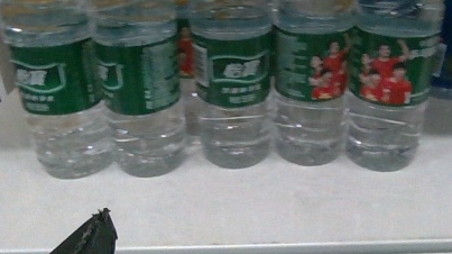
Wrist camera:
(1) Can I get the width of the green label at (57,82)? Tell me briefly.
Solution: That'd be about 5.8 cm.
